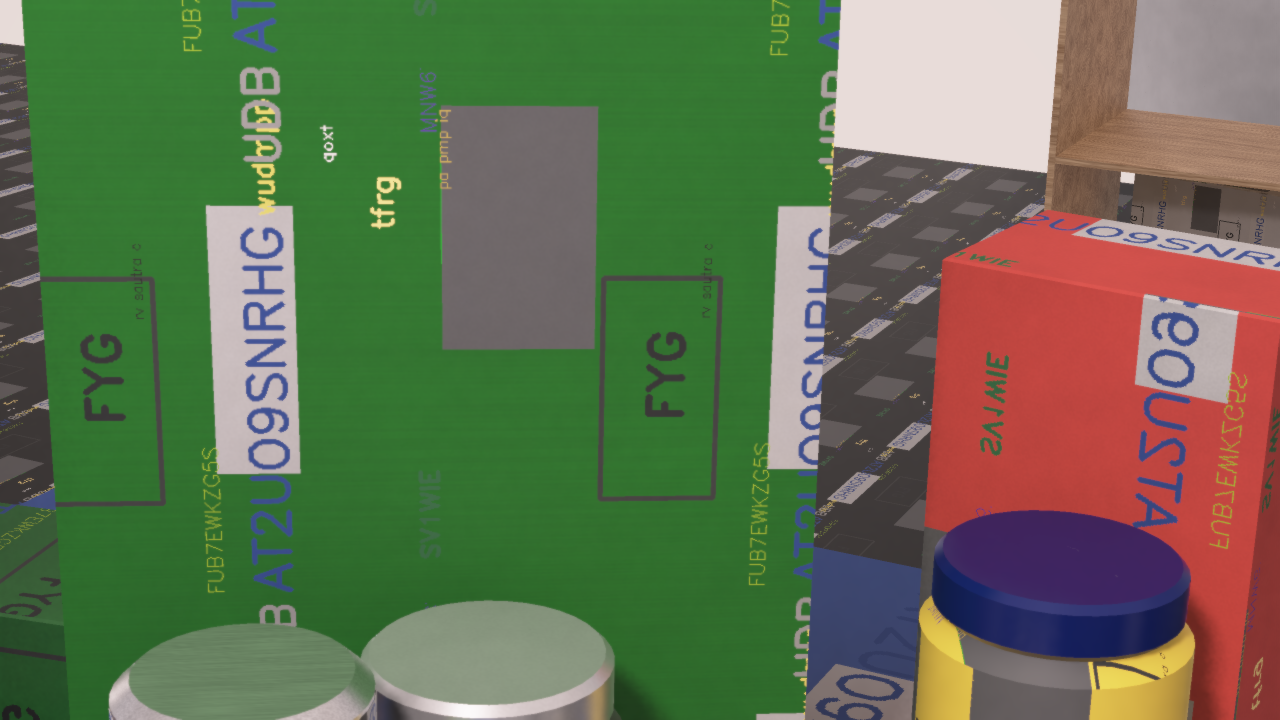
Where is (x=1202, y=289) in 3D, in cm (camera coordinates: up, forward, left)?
(1.9, 58.5, -15.2)

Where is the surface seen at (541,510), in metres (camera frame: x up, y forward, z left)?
(-0.036, 0.520, 0.024)

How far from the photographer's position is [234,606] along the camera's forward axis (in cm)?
52.2

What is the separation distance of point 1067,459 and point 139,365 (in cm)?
25.8

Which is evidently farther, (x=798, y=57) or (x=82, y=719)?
(x=82, y=719)

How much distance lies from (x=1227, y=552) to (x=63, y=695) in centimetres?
32.8

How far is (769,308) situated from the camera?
1.670 feet

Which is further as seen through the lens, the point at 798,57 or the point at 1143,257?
the point at 1143,257

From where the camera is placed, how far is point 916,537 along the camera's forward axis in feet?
9.810

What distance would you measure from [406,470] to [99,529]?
0.074 m

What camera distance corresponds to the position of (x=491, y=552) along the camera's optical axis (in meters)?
0.523

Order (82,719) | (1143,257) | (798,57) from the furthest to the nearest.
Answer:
(1143,257), (82,719), (798,57)

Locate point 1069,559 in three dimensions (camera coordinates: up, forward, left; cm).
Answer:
(-5.0, 54.3, -10.8)

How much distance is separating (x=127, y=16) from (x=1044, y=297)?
26.0 centimetres

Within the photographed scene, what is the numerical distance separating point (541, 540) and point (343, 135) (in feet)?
0.359

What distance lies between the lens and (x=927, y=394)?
3567 millimetres

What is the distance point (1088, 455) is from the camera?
1.967 ft

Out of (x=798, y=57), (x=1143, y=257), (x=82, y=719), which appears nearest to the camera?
(x=798, y=57)

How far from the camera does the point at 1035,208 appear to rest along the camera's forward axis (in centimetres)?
478.0

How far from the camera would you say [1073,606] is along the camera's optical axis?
51.7 centimetres

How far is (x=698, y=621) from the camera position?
53.3cm

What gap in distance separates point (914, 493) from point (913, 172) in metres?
2.054
